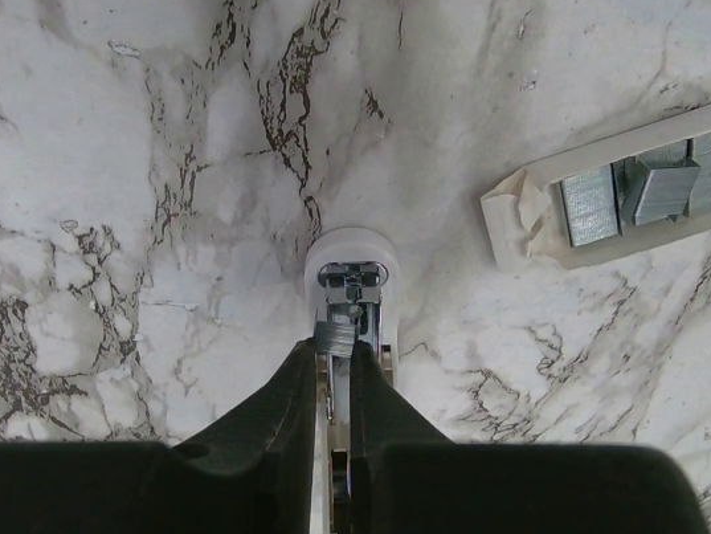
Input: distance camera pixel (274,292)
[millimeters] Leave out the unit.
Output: 160
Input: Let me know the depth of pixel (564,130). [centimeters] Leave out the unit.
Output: 13.1
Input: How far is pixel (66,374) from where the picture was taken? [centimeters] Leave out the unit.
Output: 17.8
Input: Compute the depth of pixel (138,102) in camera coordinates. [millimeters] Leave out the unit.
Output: 123
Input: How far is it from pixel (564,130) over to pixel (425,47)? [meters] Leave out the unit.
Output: 0.042
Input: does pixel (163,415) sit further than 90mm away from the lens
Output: yes
